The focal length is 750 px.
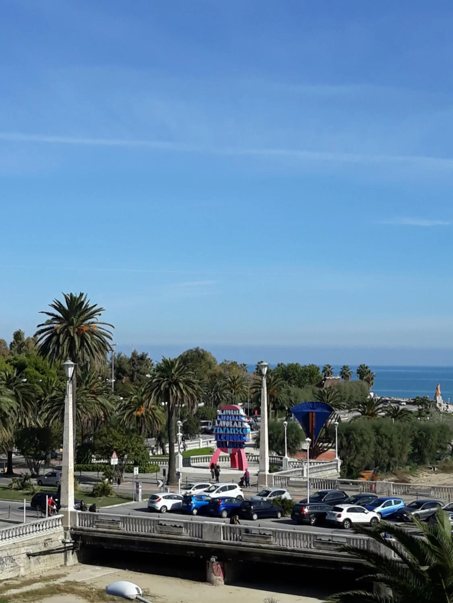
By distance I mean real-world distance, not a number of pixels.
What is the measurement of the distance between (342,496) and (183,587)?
41.0 feet

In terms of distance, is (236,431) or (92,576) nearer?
(92,576)

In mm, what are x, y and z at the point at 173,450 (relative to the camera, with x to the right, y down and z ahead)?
(-4107, 11530, 57875)

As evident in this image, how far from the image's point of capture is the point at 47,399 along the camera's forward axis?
6588 cm

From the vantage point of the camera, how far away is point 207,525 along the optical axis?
35344mm

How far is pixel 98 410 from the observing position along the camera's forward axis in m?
68.2

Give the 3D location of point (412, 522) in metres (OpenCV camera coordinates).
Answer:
(8.76, 10.46, 35.44)

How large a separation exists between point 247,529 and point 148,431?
42523mm

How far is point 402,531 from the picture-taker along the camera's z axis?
18031 mm

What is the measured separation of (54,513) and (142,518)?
5.77 metres

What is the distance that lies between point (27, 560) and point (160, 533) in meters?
6.36

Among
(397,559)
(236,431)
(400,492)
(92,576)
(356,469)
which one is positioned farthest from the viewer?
(356,469)

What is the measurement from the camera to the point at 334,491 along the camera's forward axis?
43156mm

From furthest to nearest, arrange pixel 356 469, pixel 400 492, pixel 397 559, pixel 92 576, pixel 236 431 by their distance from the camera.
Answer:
pixel 356 469 → pixel 236 431 → pixel 400 492 → pixel 92 576 → pixel 397 559

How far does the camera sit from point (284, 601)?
106ft

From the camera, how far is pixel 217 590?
33.9 metres

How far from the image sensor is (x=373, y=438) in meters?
75.2

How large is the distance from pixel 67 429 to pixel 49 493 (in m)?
7.73

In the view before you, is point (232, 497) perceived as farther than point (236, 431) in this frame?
No

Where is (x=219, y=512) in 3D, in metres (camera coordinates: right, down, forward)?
(-0.36, 11.52, 40.84)

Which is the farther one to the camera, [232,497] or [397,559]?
[232,497]

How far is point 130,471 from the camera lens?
2559 inches

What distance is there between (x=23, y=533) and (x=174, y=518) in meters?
8.08
